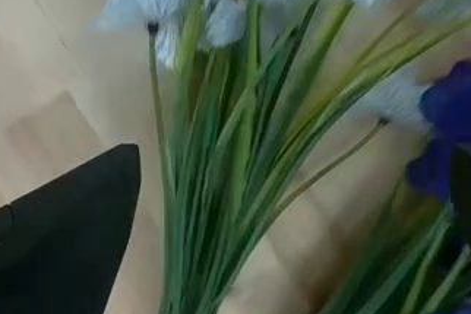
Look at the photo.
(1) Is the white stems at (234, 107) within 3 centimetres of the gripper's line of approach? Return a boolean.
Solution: true
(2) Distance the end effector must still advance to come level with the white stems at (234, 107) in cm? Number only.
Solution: 4.0
